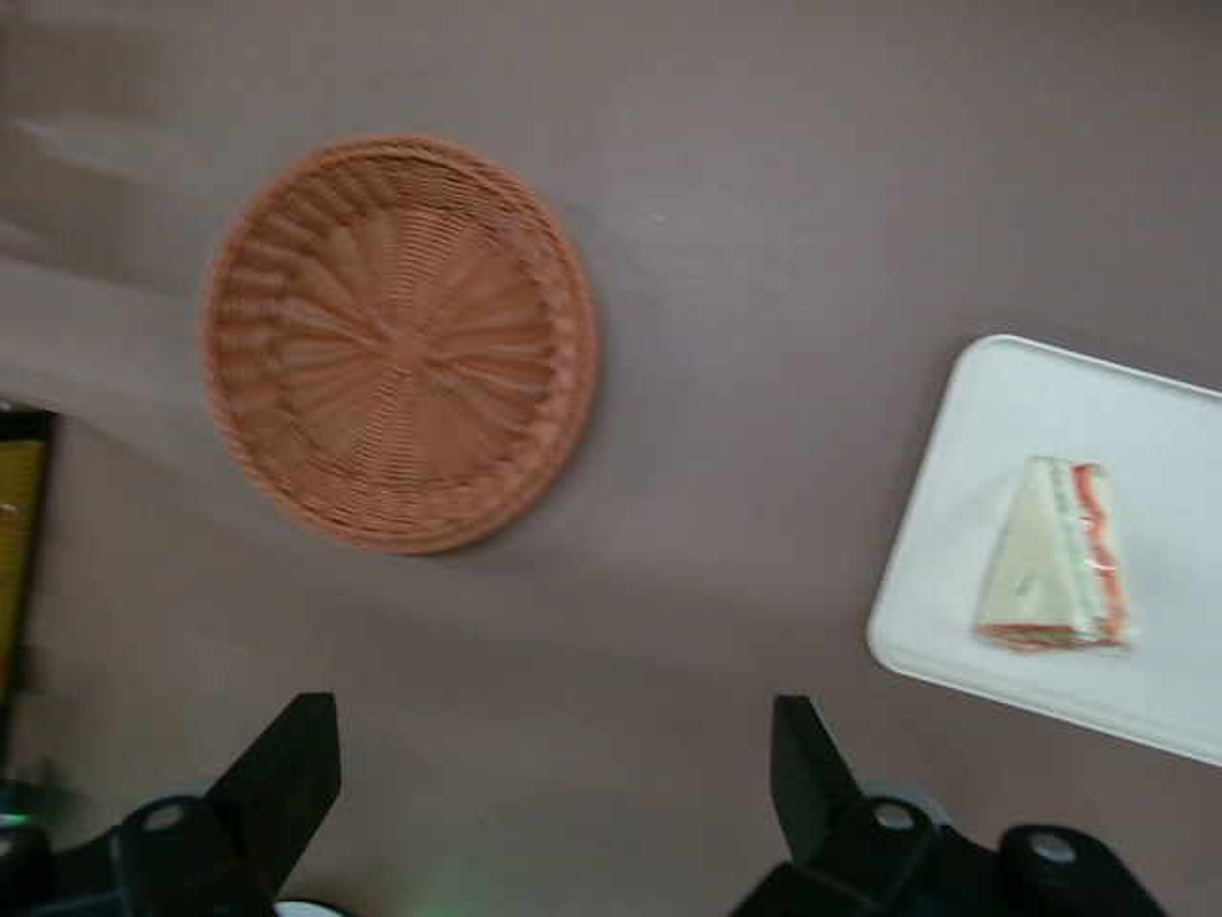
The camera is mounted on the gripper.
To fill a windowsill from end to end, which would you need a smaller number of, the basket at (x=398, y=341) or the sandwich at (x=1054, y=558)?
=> the basket
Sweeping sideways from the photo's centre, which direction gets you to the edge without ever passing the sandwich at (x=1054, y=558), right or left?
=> left
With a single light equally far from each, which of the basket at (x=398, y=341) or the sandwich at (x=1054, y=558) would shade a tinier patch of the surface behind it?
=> the sandwich
